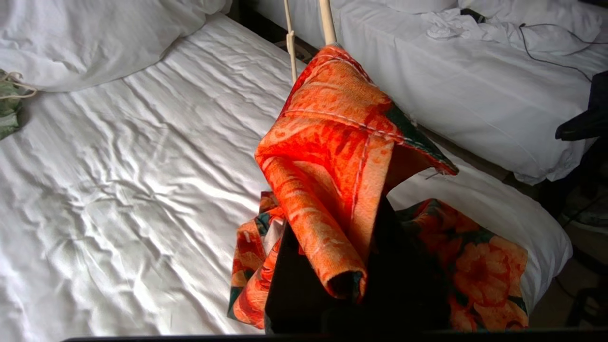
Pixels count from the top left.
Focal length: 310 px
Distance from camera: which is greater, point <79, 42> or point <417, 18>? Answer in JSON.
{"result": "point <417, 18>"}
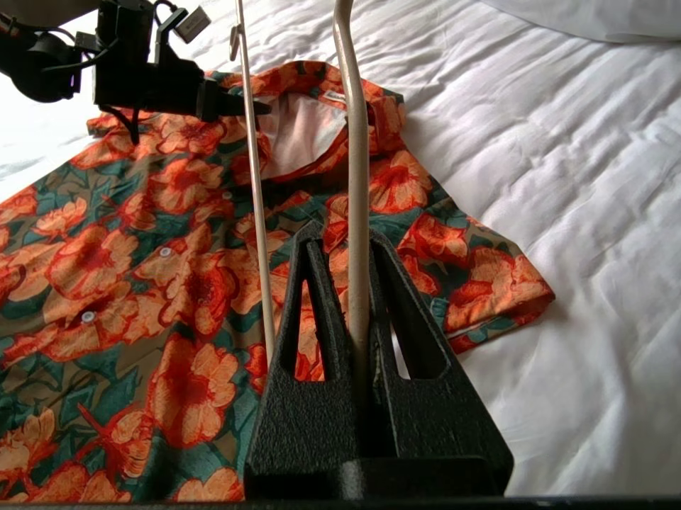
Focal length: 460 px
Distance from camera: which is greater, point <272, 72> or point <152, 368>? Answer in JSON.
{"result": "point <272, 72>"}
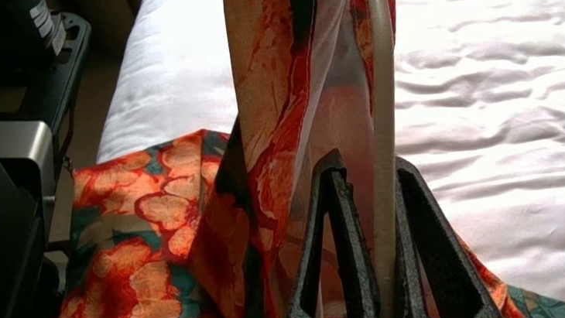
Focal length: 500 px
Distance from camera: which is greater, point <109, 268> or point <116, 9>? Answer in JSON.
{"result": "point <116, 9>"}
